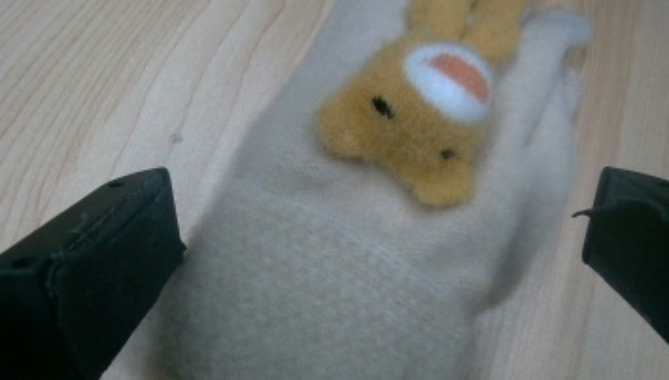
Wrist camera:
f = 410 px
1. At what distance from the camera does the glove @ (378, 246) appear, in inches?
4 inches.
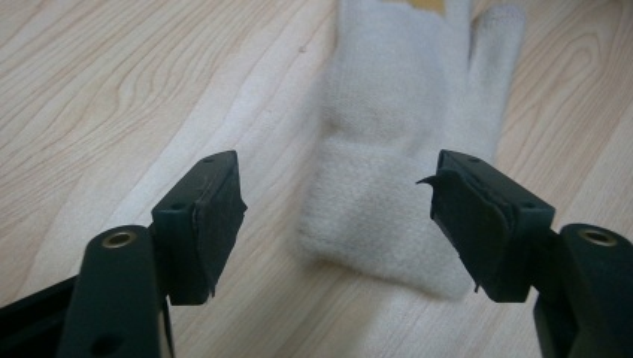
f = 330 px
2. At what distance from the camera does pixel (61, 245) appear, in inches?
5 inches.
